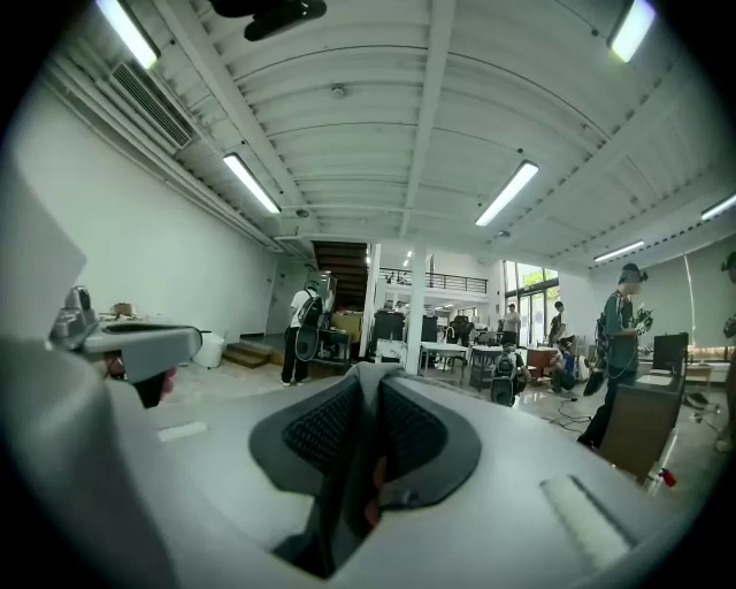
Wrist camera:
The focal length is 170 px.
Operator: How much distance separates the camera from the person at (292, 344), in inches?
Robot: ~88.6 in
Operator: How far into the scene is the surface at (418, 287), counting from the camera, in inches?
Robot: ~121.6 in
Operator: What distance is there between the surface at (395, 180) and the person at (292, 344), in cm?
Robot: ~259.7 cm
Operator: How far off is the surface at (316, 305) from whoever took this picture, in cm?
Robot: ~244.1 cm
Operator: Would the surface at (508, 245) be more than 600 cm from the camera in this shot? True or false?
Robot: false
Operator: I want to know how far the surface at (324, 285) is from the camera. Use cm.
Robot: ~341.6 cm
